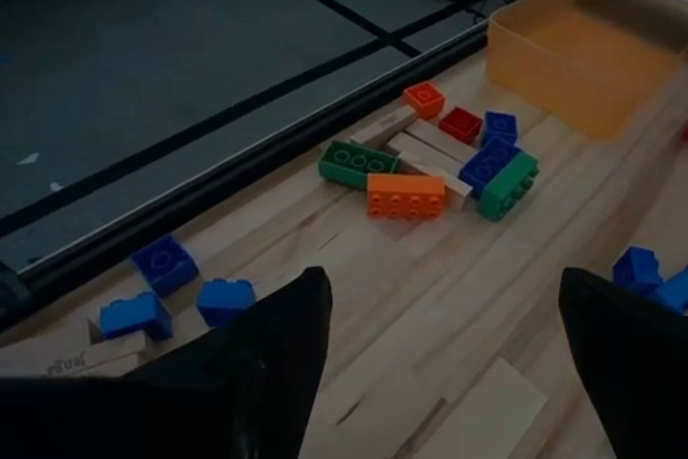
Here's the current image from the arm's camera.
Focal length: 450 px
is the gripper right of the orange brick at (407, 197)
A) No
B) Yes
B) Yes
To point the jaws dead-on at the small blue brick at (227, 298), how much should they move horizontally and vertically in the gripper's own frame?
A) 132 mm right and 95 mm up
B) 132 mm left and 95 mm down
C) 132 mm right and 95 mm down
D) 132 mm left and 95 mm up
B) 132 mm left and 95 mm down
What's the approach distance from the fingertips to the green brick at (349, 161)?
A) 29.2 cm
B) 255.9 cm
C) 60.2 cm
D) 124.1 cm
A) 29.2 cm
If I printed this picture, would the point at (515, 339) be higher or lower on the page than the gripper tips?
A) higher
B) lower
B) lower
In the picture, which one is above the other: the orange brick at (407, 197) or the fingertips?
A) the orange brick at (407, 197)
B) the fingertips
A) the orange brick at (407, 197)
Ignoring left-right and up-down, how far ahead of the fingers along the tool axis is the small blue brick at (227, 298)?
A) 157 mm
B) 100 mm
A) 157 mm
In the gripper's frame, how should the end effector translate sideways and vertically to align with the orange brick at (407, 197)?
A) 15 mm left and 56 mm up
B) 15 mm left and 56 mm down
B) 15 mm left and 56 mm down
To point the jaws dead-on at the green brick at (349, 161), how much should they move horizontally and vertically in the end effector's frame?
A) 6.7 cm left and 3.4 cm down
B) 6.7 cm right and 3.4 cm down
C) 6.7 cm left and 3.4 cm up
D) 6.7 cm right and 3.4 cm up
A) 6.7 cm left and 3.4 cm down
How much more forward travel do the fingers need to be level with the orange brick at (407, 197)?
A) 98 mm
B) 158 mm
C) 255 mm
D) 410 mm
C) 255 mm
